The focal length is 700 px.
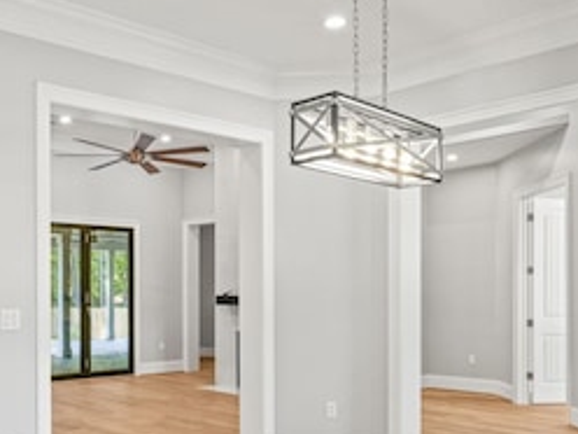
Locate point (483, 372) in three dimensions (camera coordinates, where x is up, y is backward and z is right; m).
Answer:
(-1.96, -9.06, 2.35)

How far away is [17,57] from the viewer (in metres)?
3.76

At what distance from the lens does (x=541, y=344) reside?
27.7ft

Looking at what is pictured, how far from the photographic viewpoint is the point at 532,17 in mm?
4545

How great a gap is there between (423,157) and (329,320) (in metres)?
1.99

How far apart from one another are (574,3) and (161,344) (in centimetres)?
793

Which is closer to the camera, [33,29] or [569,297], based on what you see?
[33,29]

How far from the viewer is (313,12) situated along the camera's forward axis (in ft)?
14.1

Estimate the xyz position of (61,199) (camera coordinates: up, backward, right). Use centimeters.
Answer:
(26, -991, -332)

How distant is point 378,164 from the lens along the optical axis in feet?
10.1

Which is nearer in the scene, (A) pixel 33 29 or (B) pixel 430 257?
(A) pixel 33 29

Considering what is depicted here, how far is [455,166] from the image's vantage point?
9.42 m

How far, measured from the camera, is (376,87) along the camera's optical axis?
5348 mm

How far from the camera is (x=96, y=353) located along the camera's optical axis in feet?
33.2

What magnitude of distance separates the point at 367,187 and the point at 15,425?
2953 mm

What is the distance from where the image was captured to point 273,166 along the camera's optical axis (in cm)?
528

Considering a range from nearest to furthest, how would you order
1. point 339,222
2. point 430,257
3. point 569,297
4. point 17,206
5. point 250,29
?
point 17,206, point 250,29, point 339,222, point 569,297, point 430,257

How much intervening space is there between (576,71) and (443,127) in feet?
2.82

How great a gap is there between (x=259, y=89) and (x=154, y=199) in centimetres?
617

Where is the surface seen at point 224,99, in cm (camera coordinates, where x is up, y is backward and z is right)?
(79, -496, -47)

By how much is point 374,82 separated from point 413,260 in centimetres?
129

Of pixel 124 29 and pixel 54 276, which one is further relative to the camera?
pixel 54 276

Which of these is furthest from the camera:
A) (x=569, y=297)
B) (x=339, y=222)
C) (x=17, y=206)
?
(x=569, y=297)
